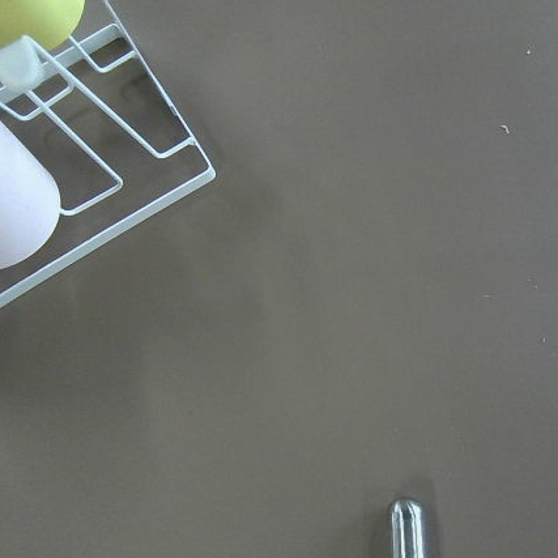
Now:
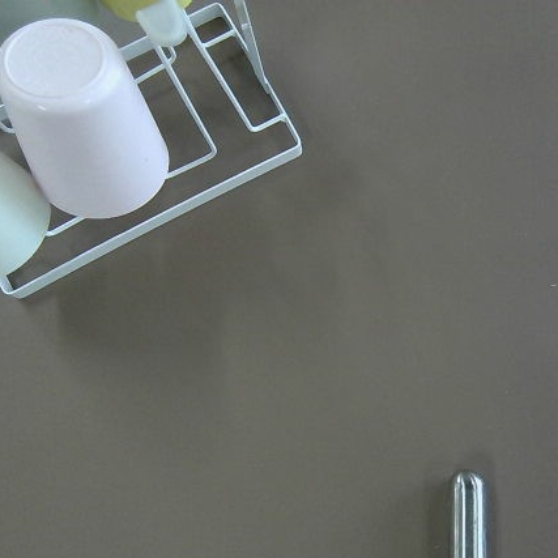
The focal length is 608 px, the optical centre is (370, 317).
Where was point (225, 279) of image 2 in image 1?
[143, 315]
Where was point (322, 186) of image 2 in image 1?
[239, 209]
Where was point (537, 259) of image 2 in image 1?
[467, 270]
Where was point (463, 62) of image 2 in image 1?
[379, 67]
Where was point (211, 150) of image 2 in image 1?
[116, 182]
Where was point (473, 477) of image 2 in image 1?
[411, 505]
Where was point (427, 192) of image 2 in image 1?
[350, 208]
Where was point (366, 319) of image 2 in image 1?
[293, 346]
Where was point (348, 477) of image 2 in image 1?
[283, 513]
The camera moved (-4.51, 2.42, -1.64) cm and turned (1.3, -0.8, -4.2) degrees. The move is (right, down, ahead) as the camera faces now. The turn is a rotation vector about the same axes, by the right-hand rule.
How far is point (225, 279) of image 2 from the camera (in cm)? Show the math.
Same point in image 1: (143, 315)
Lens distortion: small
Without the rotation = (143, 315) rotated by (-1.3, 0.8, 4.2) degrees = (153, 313)
Parallax in x = 153 - 225 = -72 px
Pixels from centre = 153 - 370 = -217 px
Depth = (focal length · move right - pixels from centre · move ahead) / parallax = (608 · (-4.51) - (-217) · (-1.64)) / (-72) = (-2742.08 - 355.88) / (-72) = -3097.96 / (-72) = 43.0 cm
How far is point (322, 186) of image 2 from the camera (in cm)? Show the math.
Same point in image 1: (239, 209)
Lens distortion: small
Without the rotation = (239, 209) rotated by (-1.3, 0.8, 4.2) degrees = (256, 215)
Parallax in x = 256 - 322 = -66 px
Pixels from centre = 256 - 370 = -114 px
Depth = (focal length · move right - pixels from centre · move ahead) / parallax = (608 · (-4.51) - (-114) · (-1.64)) / (-66) = (-2742.08 - 186.96) / (-66) = -2929.04 / (-66) = 44.4 cm
